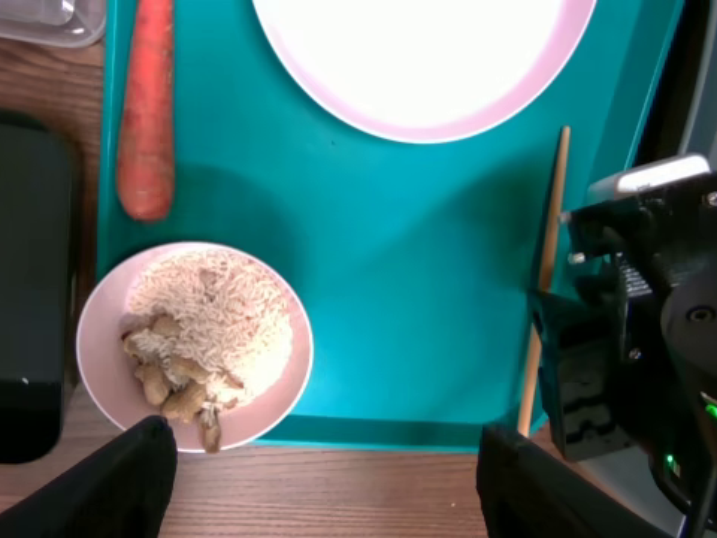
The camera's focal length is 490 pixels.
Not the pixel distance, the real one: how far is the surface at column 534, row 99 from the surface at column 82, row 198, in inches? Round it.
10 inches
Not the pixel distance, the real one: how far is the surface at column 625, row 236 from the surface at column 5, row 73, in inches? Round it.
12 inches
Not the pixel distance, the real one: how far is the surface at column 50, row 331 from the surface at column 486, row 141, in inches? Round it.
11 inches
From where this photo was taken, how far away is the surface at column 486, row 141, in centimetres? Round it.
30 centimetres
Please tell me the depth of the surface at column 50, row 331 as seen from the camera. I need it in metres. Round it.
0.27 metres
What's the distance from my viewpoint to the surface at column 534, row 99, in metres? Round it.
0.29 metres
